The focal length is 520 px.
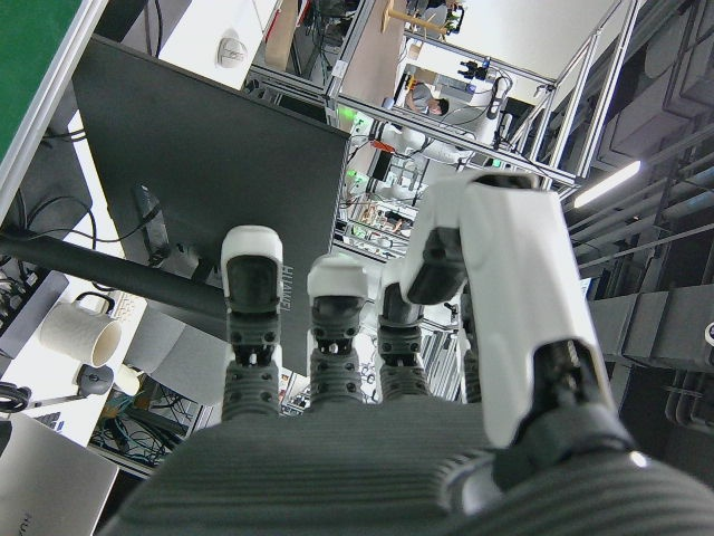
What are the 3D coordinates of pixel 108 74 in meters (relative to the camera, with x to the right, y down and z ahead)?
(-0.256, -0.202, 0.529)

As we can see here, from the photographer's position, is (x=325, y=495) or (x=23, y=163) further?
(x=23, y=163)

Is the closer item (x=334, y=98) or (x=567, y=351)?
(x=567, y=351)

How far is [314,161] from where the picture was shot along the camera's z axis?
517 mm

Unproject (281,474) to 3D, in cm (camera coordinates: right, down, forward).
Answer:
(-2.3, 6.0, 15.4)

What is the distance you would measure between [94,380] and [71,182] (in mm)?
435

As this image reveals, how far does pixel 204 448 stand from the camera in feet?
0.550

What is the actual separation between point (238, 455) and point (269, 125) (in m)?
0.399

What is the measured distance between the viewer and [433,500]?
0.094 metres

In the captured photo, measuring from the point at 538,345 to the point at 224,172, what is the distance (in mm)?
520

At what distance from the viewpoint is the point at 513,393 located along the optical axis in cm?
9.8

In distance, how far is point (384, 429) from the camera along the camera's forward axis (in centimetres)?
17.7

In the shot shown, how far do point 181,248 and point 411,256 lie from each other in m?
0.608

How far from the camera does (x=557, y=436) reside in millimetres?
92

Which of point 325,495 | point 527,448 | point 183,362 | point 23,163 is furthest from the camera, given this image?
point 183,362

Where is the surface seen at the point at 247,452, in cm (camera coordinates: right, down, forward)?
(-3.5, 5.7, 16.3)

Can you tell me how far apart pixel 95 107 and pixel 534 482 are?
2.027 feet

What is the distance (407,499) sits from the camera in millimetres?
96

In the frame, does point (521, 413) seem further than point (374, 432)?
No

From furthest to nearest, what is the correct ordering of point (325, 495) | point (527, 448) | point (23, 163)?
point (23, 163), point (325, 495), point (527, 448)

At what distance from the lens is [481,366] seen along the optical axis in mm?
108

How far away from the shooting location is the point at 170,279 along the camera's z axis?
2.134 ft

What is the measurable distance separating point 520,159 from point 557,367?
240.3 centimetres
